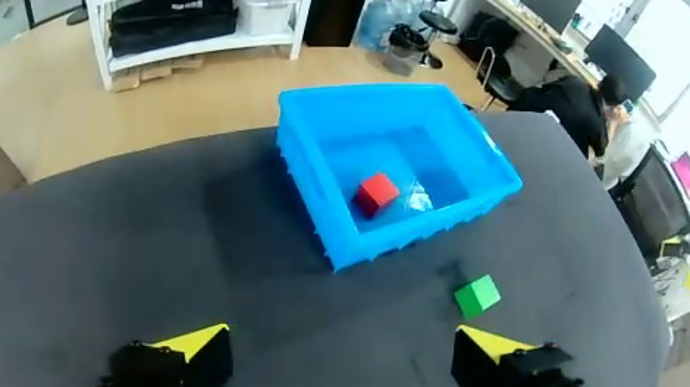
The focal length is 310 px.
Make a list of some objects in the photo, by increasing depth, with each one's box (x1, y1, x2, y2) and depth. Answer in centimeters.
1. green cube: [455, 276, 501, 318], 26.5 cm
2. red cube: [352, 173, 399, 218], 28.6 cm
3. blue plastic bin: [277, 84, 523, 271], 37.6 cm
4. cardboard box: [112, 67, 141, 92], 121.3 cm
5. cardboard box: [141, 60, 173, 82], 127.5 cm
6. black office chair: [476, 47, 524, 111], 150.8 cm

